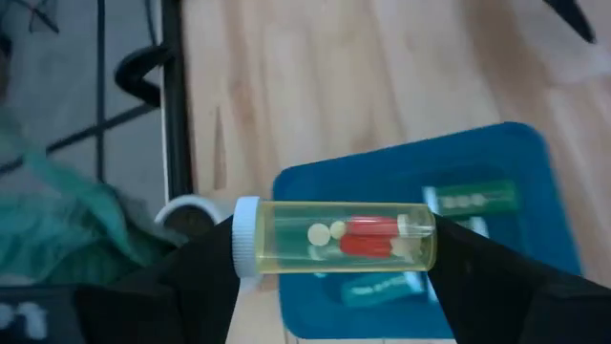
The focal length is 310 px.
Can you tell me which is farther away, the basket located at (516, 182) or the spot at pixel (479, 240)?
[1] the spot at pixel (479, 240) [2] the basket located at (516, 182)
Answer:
2
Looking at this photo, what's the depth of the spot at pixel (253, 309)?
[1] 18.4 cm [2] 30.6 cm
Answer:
2
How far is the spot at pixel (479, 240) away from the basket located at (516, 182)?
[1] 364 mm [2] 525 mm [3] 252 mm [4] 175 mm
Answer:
4
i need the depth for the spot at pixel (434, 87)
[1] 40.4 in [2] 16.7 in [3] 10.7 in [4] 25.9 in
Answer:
3
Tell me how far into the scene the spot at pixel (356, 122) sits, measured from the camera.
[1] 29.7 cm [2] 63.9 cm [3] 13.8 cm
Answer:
1
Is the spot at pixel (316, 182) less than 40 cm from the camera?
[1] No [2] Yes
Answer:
2
